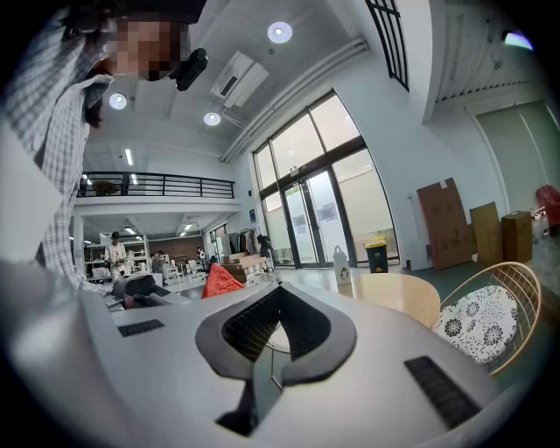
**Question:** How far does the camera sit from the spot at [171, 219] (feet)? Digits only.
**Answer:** 14

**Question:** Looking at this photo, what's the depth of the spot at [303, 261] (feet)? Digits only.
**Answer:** 12

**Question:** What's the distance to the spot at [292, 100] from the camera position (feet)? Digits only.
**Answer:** 9

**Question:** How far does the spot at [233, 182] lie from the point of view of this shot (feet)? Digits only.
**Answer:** 16

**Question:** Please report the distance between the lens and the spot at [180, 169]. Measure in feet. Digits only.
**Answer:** 12

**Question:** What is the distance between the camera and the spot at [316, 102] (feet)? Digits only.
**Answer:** 9

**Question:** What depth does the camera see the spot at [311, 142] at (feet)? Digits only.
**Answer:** 10

